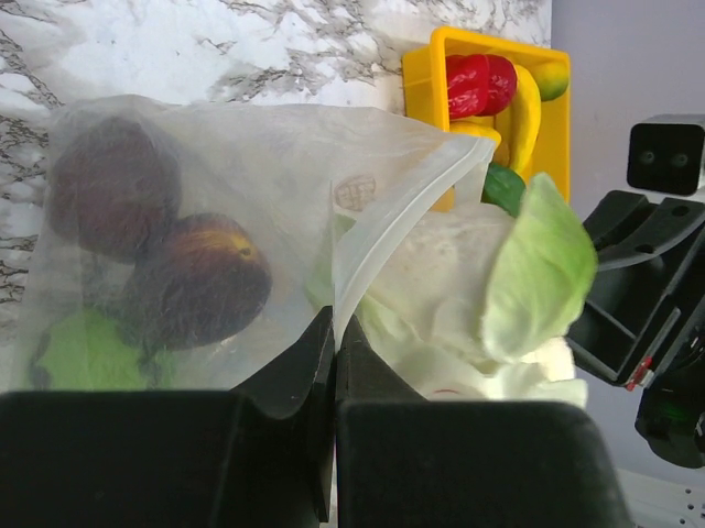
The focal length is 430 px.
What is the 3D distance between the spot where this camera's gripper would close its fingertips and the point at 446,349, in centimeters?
3.9

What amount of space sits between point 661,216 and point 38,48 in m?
0.37

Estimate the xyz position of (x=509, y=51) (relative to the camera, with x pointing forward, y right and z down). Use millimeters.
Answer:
(546, 197, -279)

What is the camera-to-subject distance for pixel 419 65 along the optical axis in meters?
0.47

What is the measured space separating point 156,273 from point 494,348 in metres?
0.23

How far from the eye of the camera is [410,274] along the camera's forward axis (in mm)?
157

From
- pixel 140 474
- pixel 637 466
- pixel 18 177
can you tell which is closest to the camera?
pixel 140 474

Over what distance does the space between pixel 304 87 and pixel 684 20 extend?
0.66 metres

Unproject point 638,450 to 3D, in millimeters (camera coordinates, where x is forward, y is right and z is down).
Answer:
(823, 546, 350)

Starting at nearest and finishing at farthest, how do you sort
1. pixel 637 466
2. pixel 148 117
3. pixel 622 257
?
pixel 622 257
pixel 148 117
pixel 637 466

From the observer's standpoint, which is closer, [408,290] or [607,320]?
[408,290]

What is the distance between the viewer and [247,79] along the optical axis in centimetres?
36.0

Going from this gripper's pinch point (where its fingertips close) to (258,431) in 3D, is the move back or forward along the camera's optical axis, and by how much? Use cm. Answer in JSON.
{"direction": "back", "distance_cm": 10.7}

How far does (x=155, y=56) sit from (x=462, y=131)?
337 mm

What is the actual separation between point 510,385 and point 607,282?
0.10 m

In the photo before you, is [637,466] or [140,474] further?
[637,466]

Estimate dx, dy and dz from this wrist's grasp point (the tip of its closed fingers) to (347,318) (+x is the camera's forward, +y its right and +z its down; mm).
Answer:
(-19, 4, -4)

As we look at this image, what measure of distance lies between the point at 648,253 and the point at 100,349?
318 mm

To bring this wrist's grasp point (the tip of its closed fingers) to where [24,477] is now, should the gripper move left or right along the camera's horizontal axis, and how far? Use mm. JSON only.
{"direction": "left", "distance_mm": 17}

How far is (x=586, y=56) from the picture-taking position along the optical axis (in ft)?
2.52

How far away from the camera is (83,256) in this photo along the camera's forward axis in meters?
0.28

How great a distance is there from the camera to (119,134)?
284 mm

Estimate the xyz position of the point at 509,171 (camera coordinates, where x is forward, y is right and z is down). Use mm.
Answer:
(572, 205, -131)

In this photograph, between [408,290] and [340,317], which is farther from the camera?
[408,290]

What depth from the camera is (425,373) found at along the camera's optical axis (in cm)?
14.6

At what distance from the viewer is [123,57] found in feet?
0.96

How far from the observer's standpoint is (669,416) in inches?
11.53
